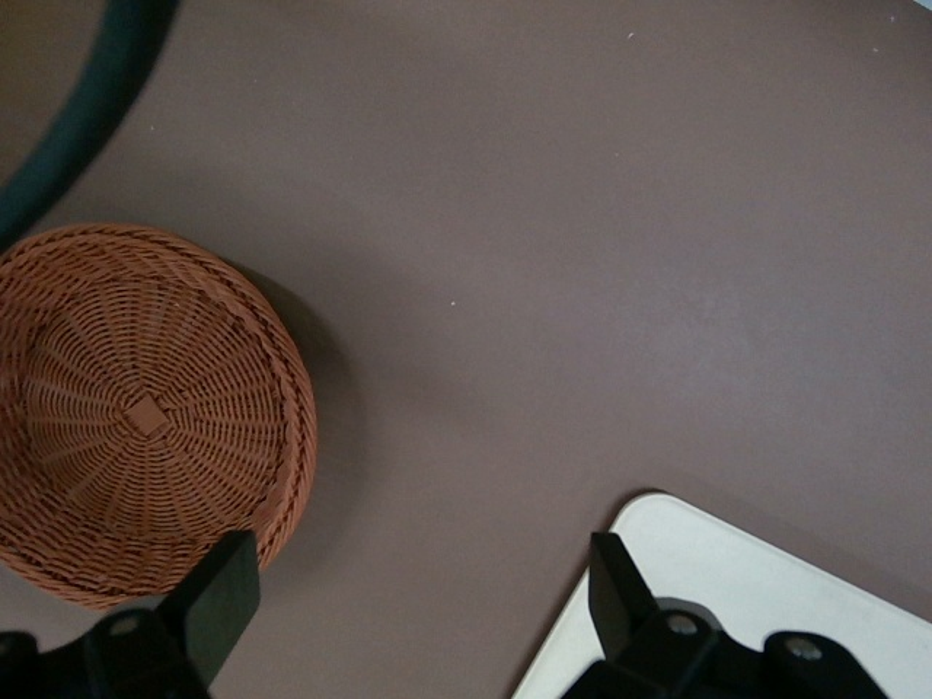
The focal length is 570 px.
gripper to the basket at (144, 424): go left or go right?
left
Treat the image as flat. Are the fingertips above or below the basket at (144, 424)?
below
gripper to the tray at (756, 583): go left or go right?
right
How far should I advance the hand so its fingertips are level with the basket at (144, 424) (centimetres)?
27.7 centimetres
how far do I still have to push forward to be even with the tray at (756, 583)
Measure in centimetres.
26.7 centimetres
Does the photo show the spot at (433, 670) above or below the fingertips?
below
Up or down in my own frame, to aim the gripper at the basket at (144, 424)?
down
